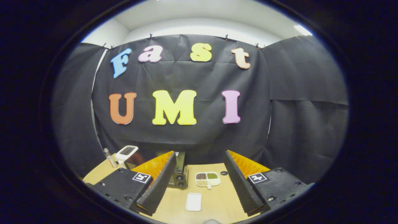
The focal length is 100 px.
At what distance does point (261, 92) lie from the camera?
2.660 feet

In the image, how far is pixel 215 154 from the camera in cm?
80.6

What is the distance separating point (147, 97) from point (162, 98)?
137 mm

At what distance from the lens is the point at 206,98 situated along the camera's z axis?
787 mm

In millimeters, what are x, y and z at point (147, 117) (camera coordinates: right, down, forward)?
(-433, 31, 721)

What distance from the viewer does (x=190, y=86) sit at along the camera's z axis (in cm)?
77.2

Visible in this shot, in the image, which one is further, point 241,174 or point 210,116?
point 210,116

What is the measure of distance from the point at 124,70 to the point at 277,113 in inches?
59.61

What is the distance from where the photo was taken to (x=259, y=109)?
32.54 inches

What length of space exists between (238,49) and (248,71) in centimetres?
30.4

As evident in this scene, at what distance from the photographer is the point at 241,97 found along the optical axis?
0.791 m

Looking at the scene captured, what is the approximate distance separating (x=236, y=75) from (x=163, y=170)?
911mm

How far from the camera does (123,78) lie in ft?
2.142

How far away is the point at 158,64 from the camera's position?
0.708 metres

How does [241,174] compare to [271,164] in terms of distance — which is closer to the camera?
[241,174]

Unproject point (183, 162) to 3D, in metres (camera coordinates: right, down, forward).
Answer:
(-0.099, 0.297, 0.459)

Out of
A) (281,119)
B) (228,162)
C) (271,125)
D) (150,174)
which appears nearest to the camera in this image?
(150,174)

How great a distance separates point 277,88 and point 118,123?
1495 mm

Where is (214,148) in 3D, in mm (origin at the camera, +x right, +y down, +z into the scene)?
(101, 342, 800)

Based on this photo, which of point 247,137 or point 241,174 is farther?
point 247,137

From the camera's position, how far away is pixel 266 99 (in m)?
0.816

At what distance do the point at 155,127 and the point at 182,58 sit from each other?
70.5cm

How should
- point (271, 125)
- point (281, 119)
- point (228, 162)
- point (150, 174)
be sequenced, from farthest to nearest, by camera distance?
1. point (271, 125)
2. point (281, 119)
3. point (228, 162)
4. point (150, 174)
